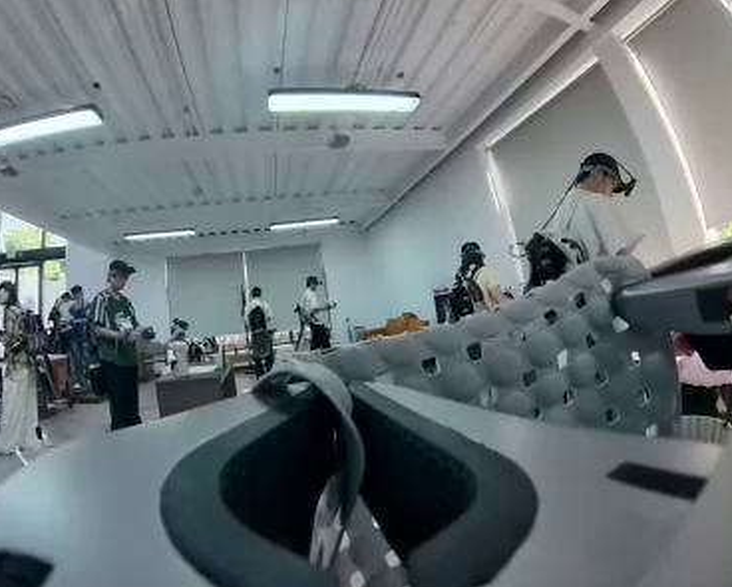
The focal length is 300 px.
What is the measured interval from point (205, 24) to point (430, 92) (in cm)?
202.0

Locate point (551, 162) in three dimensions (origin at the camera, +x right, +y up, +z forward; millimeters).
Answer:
(1756, 1144, 2403)

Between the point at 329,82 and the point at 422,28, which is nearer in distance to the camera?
the point at 422,28

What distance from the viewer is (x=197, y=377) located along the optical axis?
188.5 centimetres

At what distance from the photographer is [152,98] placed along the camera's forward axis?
67.52 inches

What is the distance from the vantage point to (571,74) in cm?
183.9

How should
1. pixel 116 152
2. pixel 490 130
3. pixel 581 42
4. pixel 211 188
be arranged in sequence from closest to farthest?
1. pixel 581 42
2. pixel 116 152
3. pixel 490 130
4. pixel 211 188

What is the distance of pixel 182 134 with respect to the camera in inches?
89.76

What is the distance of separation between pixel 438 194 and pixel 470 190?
670 millimetres

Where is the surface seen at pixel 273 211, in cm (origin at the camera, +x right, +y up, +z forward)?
(-145.9, 126.7, 445.4)

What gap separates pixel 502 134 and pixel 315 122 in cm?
195.9

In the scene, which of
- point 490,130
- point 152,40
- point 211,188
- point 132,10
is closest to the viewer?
point 132,10

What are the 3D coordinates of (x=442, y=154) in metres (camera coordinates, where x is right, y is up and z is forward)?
(0.975, 1.681, 3.397)

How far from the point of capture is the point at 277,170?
349.9 centimetres

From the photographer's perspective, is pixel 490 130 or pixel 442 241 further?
pixel 442 241

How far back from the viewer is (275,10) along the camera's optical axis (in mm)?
1285

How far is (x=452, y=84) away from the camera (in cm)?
232.8

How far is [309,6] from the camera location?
1.310 meters

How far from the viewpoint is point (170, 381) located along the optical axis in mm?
1816

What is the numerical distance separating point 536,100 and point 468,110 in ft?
2.404

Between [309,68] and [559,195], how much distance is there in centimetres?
245.5

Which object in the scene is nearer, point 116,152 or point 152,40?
point 152,40

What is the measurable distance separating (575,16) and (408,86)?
1.475 metres
